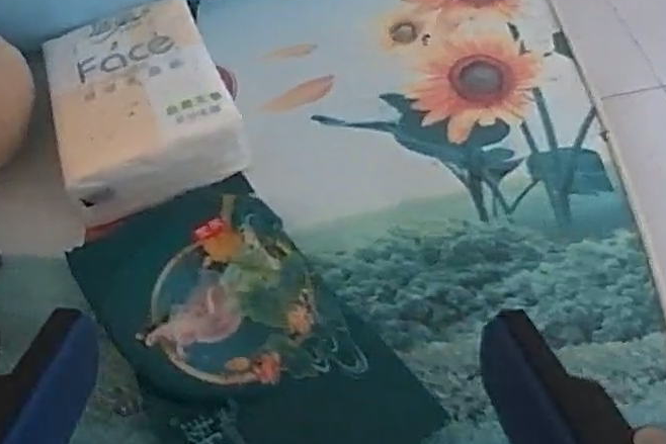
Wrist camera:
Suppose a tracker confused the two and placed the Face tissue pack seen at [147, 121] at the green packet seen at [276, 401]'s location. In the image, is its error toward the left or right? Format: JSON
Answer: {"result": "right"}
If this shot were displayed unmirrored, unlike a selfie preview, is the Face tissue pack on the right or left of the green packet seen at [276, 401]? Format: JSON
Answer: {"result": "left"}
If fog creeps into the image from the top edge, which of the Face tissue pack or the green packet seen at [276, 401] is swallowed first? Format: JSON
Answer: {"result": "the Face tissue pack"}
